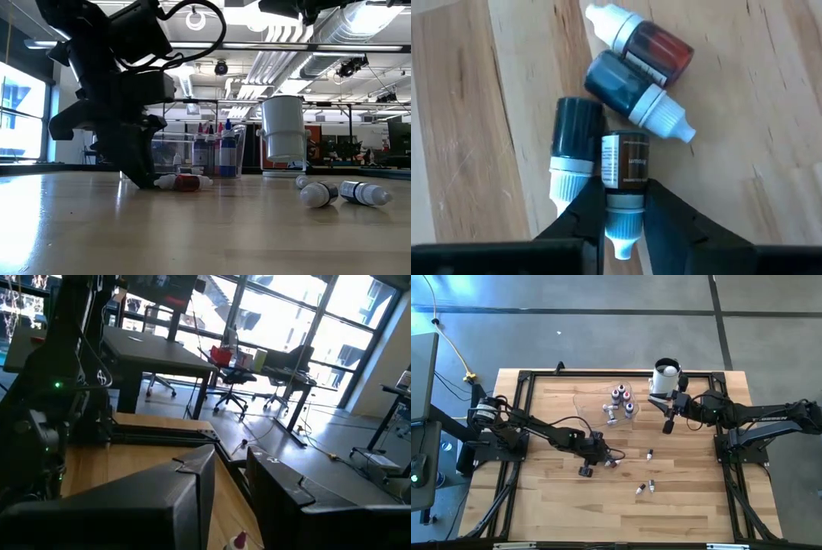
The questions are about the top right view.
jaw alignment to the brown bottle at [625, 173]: 0.4 cm to the left / 1.6 cm up.
